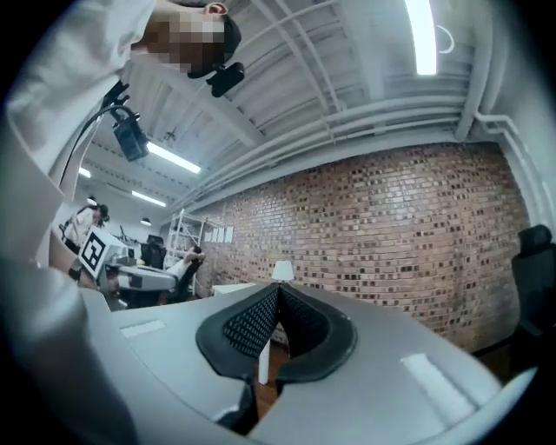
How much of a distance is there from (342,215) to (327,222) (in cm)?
18.3

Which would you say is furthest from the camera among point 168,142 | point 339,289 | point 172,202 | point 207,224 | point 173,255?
point 172,202

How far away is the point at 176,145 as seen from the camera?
6.456 ft

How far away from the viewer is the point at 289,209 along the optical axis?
69.14 inches

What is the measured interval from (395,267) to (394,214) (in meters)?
0.504

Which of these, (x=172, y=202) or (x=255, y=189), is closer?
(x=255, y=189)

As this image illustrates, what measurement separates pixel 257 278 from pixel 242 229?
87.5 cm

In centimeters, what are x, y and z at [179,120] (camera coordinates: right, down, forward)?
(-162.6, -160.0, 145.9)

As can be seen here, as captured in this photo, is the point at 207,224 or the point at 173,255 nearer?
the point at 173,255

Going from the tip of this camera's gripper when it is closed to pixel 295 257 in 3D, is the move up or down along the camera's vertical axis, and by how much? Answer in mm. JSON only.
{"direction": "down", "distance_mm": 385}

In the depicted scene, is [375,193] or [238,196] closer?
[375,193]

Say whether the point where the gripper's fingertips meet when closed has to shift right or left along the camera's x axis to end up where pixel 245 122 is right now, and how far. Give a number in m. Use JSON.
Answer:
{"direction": "left", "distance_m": 0.509}

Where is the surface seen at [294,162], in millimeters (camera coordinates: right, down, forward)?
(193, -894, 1921)

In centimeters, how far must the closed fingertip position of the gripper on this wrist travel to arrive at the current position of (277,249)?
161.6

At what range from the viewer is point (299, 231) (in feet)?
5.201

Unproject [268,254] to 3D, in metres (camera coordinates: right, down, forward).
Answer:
(-0.173, 0.456, 1.746)

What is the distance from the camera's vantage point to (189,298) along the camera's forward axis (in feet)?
7.676

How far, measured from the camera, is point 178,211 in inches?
184.23

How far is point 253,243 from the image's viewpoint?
1.957 meters

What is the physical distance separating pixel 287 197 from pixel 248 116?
1.340m

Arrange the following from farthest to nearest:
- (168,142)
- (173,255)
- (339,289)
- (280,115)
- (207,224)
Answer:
(207,224) > (173,255) > (168,142) > (280,115) > (339,289)

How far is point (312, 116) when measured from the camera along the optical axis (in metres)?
1.502

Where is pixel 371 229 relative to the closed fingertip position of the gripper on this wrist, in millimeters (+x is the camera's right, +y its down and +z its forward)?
(891, 37, 1036)

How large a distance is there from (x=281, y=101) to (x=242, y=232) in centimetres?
203.3

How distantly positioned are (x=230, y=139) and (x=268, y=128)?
2.220 feet

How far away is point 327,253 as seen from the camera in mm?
1329

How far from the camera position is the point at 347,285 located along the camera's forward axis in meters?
1.125
